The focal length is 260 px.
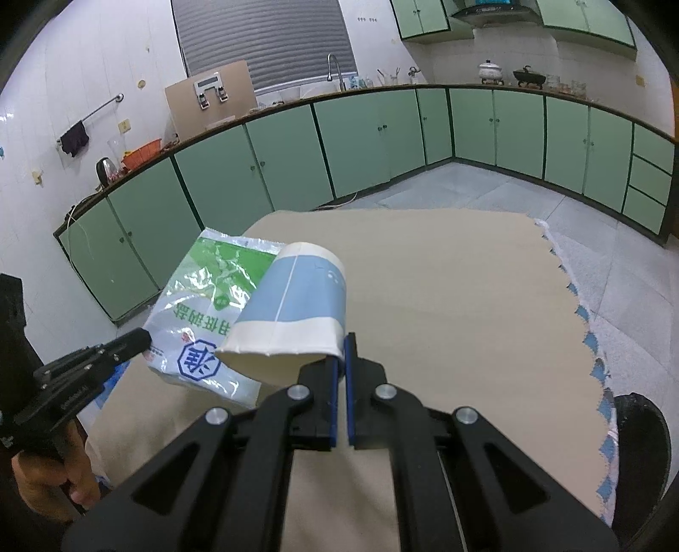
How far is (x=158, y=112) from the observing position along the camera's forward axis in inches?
47.40

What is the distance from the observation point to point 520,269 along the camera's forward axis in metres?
0.267

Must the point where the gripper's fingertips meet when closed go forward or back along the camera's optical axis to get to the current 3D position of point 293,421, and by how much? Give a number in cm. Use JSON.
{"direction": "back", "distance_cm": 5.8}

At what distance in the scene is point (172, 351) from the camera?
7.15 inches

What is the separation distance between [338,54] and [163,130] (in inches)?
62.13

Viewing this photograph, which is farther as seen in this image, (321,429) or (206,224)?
(206,224)

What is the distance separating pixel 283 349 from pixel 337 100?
5.722 feet

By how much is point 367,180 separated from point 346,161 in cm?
22.9

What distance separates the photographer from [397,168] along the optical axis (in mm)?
1891

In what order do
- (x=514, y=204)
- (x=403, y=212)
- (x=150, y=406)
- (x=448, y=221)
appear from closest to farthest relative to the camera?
(x=150, y=406), (x=448, y=221), (x=403, y=212), (x=514, y=204)

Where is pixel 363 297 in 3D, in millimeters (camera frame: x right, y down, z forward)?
(24, 22, 299)

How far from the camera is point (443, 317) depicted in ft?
0.817

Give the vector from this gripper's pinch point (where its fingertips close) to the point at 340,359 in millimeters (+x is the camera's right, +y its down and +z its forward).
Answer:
(-2, -3, -25)

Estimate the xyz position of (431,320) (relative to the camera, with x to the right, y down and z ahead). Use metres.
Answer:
(0.091, 0.043, 0.249)

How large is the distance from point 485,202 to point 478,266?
1.491 metres

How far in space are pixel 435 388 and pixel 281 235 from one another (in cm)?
38.1

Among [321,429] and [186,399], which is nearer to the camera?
[321,429]

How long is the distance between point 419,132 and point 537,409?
86.33 inches

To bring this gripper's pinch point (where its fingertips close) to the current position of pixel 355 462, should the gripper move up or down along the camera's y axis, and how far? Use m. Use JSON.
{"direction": "down", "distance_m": 0.102}

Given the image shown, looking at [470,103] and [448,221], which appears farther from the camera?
[470,103]

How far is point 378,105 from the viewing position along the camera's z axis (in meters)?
1.544

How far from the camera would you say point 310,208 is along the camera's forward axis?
170.0cm

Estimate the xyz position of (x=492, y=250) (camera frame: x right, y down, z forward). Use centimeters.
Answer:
(20.3, -3.7, 30.7)

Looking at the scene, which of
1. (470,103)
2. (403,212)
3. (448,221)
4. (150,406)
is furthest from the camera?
(470,103)

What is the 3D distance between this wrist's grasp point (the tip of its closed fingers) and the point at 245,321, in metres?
0.054

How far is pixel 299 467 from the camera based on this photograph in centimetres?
16.2

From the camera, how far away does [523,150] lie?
151.3cm
